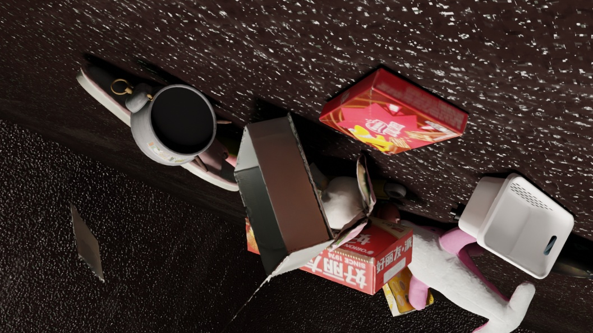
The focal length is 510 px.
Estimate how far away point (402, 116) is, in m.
0.461
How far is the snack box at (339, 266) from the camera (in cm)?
77.1
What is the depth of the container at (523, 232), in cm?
56.0
